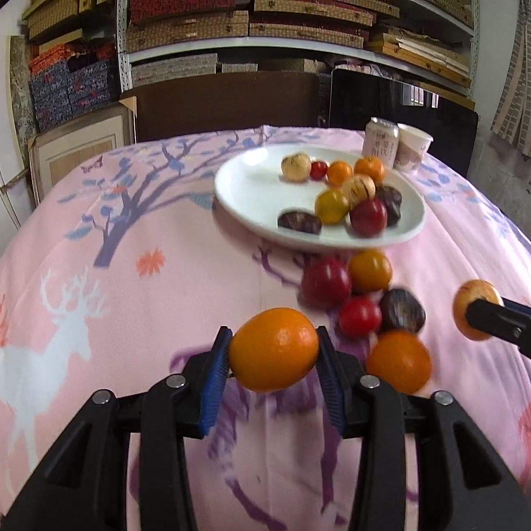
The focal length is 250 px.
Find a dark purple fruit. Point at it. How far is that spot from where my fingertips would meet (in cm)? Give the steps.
Where the fingertips would meet: at (271, 337), depth ~ 13.1 cm
Dark purple fruit: at (297, 220), depth ~ 22.5 cm
Forward = object depth - fingertip depth = 22.5 - 13.1 = 9.4 cm
Right of the fingertips ~ 2.3 cm
Down from the fingertips ~ -8.1 cm
Distance = sqrt(forward**2 + right**2 + down**2) = sqrt(9.4**2 + 2.3**2 + (-8.1)**2) = 12.6 cm
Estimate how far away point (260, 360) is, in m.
0.095
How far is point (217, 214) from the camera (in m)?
0.277
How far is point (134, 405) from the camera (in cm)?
6.7
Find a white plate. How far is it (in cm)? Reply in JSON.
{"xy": [249, 186], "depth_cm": 31.1}
